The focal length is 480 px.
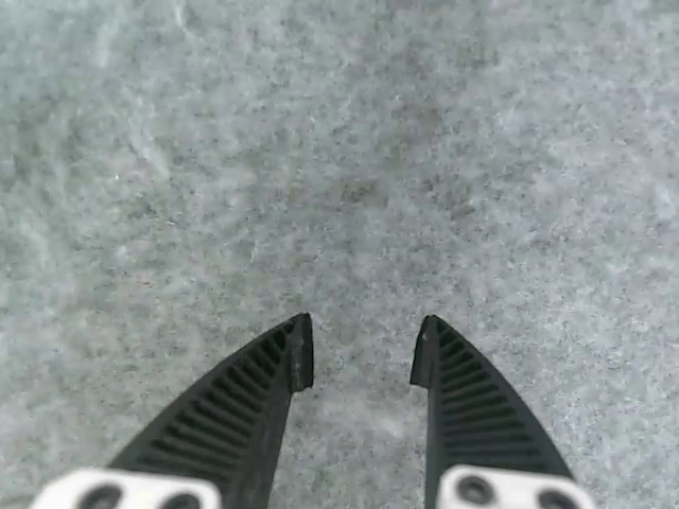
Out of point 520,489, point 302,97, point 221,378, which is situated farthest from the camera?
point 302,97

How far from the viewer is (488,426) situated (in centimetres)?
9.0

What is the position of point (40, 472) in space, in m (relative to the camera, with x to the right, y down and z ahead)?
(-0.094, 0.071, 0.154)

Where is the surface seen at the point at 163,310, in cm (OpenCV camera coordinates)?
(-5.4, 1.9, 15.2)

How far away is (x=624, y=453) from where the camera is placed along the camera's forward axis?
0.16m

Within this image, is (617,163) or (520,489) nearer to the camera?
(520,489)

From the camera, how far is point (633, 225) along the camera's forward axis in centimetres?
15.9

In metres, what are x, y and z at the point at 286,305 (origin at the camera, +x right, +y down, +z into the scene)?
(-0.015, 0.018, 0.154)

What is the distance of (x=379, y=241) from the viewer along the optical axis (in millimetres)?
155

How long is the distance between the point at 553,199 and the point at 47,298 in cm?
16.3

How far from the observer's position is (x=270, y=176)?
0.497 feet

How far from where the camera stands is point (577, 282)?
0.16 meters

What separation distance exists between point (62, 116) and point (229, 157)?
51 millimetres

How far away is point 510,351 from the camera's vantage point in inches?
6.28

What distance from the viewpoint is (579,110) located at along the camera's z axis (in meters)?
0.15

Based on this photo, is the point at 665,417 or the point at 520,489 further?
the point at 665,417

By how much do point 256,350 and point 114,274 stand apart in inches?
2.55

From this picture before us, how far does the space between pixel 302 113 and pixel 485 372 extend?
0.305 ft

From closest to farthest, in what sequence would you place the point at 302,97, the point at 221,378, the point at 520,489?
the point at 520,489 < the point at 221,378 < the point at 302,97

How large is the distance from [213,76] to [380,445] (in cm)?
12.9

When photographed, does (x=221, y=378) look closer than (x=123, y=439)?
Yes

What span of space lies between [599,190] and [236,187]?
11.7cm

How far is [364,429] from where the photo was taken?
159mm
